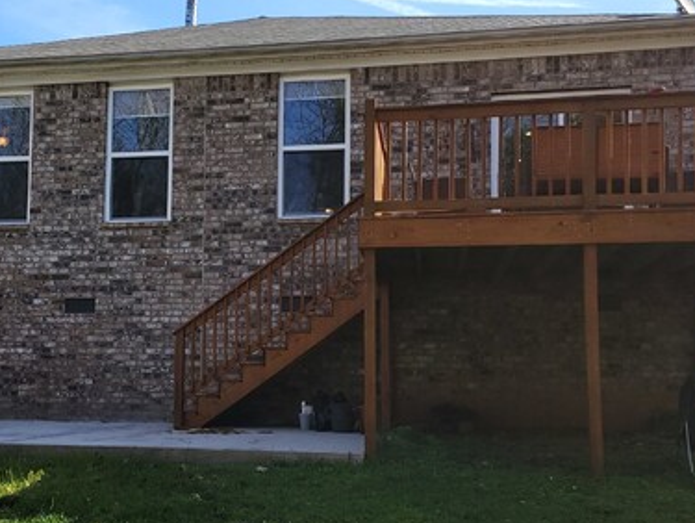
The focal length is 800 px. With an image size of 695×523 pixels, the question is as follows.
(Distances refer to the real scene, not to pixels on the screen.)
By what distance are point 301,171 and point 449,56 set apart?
2.20 metres

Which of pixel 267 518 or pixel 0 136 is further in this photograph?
pixel 0 136

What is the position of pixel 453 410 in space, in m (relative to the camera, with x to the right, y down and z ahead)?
(1.20, 1.72, 9.32)

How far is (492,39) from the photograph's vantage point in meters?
9.55

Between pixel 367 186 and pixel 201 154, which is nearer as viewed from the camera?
pixel 367 186

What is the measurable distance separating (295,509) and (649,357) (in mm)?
5627

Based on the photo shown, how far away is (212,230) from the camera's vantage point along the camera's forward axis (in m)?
9.88

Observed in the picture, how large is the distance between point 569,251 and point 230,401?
3549mm

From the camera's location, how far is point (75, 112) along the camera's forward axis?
10.2 m

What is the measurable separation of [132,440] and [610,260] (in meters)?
4.80

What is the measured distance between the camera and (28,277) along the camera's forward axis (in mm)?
9965

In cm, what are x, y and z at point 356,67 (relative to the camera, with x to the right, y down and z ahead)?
(9, -235, 998)

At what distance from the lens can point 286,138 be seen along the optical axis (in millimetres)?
10057

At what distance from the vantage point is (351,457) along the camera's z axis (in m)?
6.57

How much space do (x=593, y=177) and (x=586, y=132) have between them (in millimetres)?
368

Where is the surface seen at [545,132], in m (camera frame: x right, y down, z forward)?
(1.81, -1.18, 7.76)

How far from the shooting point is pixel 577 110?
6.84m

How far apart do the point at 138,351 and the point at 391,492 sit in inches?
198

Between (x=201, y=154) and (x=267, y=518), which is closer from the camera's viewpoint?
(x=267, y=518)

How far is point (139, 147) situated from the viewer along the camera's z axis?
10.2 m

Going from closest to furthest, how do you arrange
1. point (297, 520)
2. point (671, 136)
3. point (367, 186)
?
1. point (297, 520)
2. point (367, 186)
3. point (671, 136)

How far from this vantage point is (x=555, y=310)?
9.50m

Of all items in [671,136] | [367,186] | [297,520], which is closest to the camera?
[297,520]
